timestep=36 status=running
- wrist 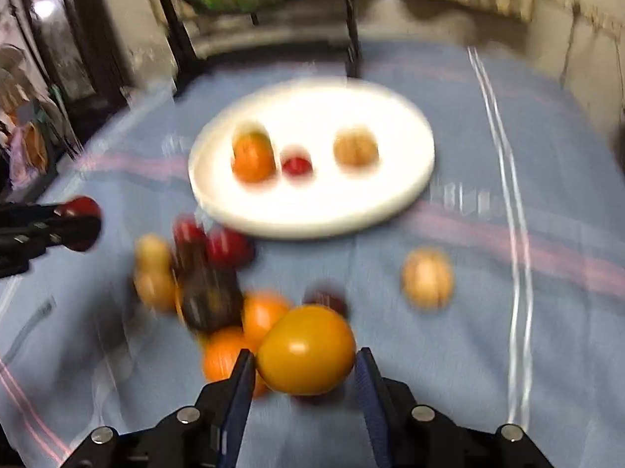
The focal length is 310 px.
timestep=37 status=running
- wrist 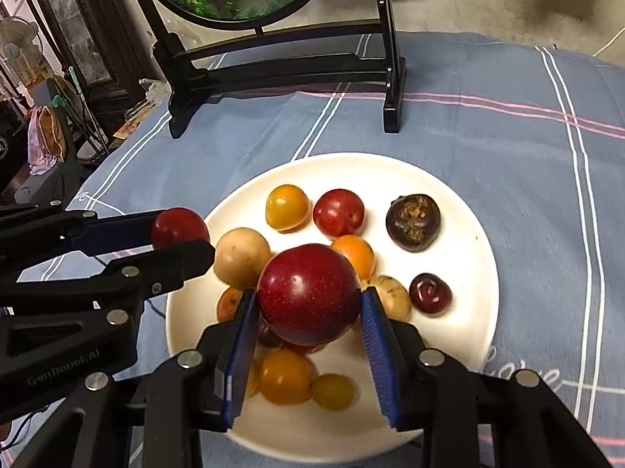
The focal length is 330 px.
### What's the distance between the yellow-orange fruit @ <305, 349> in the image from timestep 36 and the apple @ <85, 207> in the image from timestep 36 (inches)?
7.4in

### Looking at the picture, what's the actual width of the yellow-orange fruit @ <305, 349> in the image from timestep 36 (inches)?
1.4in

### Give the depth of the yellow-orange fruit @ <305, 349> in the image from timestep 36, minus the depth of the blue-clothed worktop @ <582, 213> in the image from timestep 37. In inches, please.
-4.2in

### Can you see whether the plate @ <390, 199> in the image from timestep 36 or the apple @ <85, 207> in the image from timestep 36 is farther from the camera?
the plate

